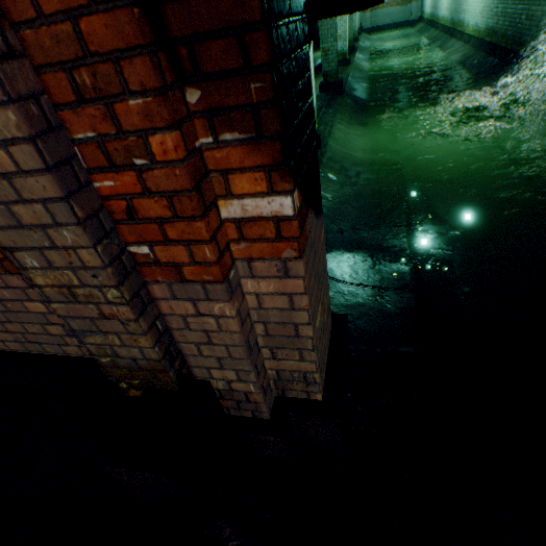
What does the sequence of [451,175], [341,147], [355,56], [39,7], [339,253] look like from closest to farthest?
[39,7]
[339,253]
[451,175]
[341,147]
[355,56]

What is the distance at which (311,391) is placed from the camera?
190cm

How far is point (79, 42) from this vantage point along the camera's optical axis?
0.90 meters

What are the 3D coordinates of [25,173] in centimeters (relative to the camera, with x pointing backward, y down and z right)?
(-107, -30, -77)

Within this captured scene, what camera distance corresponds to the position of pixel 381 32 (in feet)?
95.0

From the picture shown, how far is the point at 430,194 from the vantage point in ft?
16.4

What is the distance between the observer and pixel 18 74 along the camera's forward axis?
97 centimetres

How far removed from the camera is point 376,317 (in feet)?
9.72

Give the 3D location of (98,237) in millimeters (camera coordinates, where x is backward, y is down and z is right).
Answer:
(-1236, -127, -633)

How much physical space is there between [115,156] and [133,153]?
2.8 inches

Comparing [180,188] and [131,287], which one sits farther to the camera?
[131,287]

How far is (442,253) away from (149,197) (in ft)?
11.6

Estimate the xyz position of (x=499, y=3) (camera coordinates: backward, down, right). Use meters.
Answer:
(-10.24, -7.97, 6.75)

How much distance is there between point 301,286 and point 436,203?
410cm

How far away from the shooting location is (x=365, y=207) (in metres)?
4.61

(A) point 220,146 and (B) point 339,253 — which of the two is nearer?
(A) point 220,146

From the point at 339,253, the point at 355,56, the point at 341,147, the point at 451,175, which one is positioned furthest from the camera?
the point at 355,56

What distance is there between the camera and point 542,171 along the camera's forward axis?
185 inches

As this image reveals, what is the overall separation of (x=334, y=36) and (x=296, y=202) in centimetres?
1010

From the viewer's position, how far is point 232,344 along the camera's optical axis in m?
1.53

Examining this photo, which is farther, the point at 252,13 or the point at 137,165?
the point at 137,165

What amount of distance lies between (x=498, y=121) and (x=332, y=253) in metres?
5.52

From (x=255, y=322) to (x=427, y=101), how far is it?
394 inches
